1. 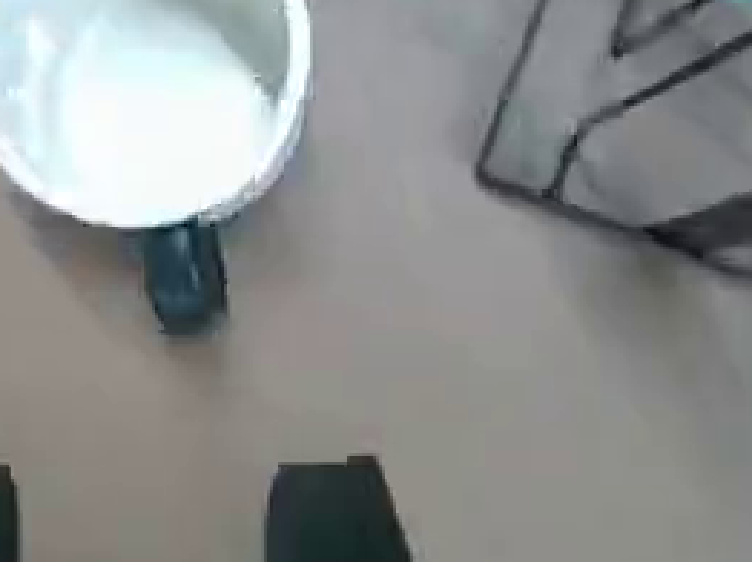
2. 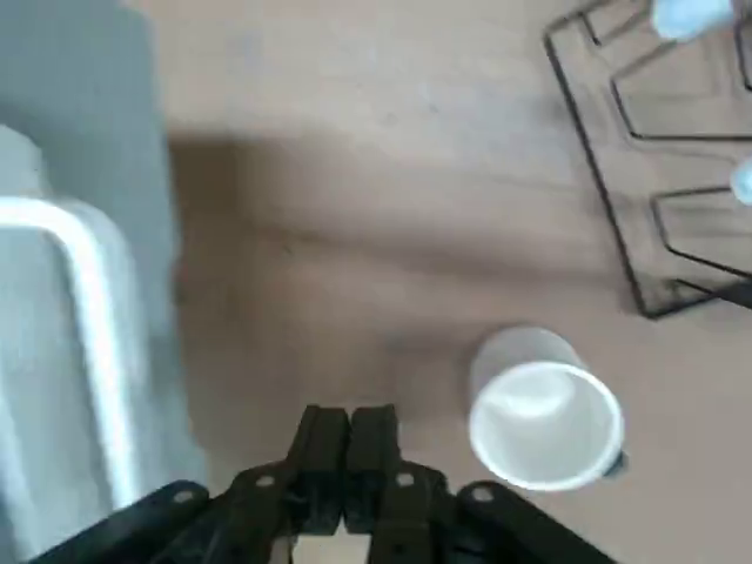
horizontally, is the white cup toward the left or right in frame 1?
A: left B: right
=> A: left
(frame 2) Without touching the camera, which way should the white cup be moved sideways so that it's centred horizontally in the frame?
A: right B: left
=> B: left
